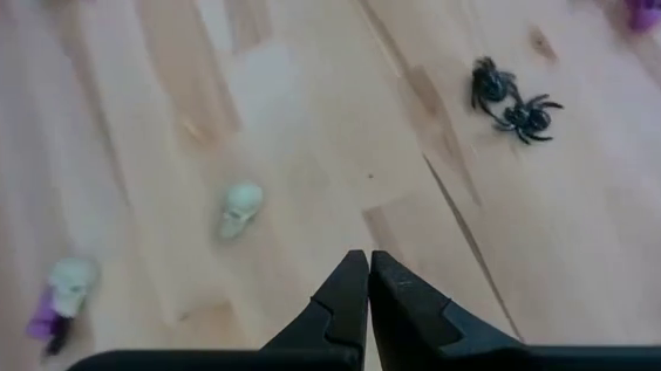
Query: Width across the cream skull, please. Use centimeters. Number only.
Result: 2
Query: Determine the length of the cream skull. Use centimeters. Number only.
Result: 3
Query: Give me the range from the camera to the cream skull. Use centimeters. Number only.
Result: 21
